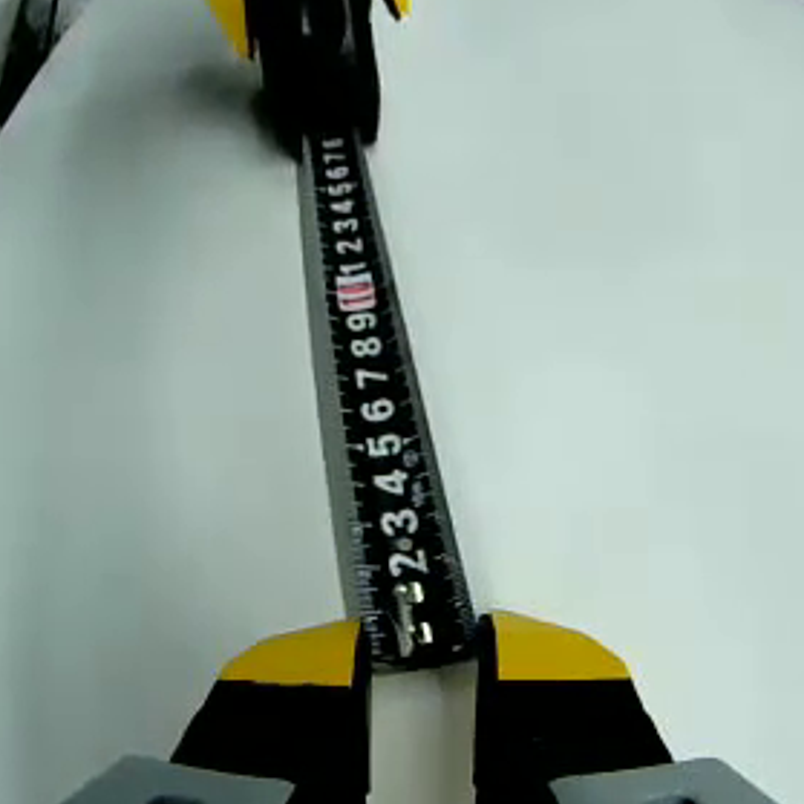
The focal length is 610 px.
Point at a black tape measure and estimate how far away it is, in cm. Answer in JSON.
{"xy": [413, 609], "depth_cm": 11.7}
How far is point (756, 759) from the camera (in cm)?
9.6
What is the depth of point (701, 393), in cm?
15.7
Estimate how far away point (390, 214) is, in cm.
21.0
